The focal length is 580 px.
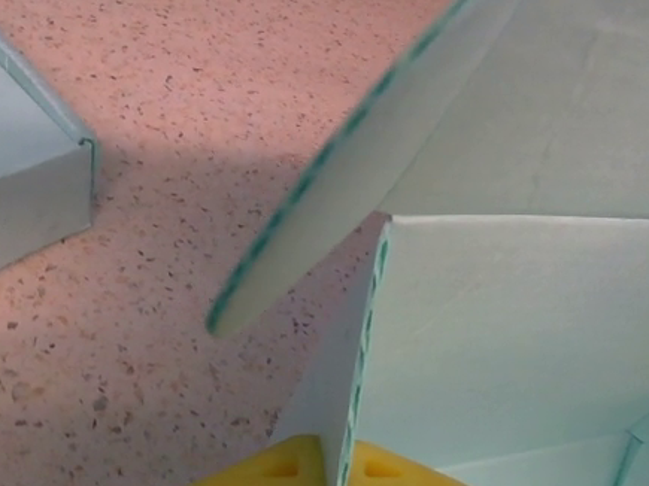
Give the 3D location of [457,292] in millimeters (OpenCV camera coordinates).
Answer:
(22, 8, 95)

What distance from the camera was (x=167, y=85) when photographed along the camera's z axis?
0.285 m

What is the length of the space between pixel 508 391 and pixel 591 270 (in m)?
0.044

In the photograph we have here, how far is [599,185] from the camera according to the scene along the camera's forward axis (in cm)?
8.5

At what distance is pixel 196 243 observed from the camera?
23.0 centimetres

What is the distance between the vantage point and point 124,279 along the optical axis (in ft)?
0.685

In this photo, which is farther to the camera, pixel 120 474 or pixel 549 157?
pixel 120 474

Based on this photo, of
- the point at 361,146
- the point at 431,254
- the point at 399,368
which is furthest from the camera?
the point at 399,368

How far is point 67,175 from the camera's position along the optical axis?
0.188 metres

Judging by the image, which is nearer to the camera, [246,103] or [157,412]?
[157,412]

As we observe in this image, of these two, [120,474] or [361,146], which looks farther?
[120,474]

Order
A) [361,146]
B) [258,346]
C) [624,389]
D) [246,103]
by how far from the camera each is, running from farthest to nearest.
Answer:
[246,103], [258,346], [624,389], [361,146]

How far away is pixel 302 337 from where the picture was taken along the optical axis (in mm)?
219

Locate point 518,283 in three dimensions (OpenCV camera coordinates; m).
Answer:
(0.033, 0.007, 0.099)

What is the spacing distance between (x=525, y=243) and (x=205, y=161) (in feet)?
0.633

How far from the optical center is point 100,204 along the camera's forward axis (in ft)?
0.741

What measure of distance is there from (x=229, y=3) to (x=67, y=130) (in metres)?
0.198

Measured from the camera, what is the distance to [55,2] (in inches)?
11.71

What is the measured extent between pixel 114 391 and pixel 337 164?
0.491 feet

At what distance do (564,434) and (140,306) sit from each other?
14.6 cm

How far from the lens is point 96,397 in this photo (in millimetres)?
179

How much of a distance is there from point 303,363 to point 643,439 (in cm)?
11.7

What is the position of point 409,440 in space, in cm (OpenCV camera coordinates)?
(2.1, 4.8, 14.0)
